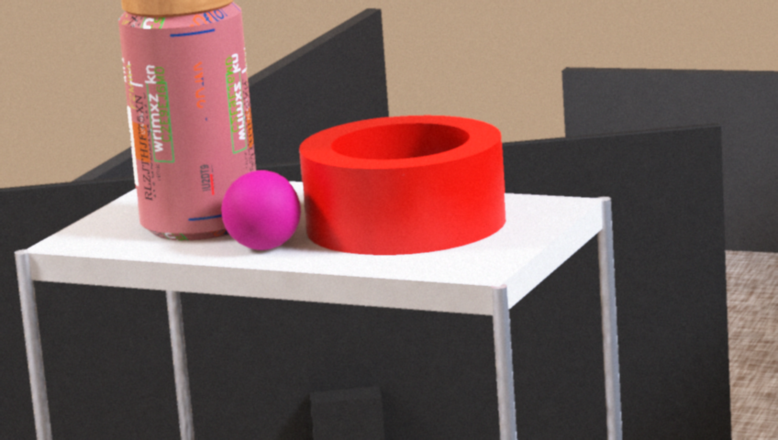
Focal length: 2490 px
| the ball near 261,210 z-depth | 1.32 metres |
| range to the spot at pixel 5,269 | 1.92 metres |
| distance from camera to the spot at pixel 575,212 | 1.37 metres |
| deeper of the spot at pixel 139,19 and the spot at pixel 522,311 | the spot at pixel 522,311 |
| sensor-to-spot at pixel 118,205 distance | 1.45 metres |
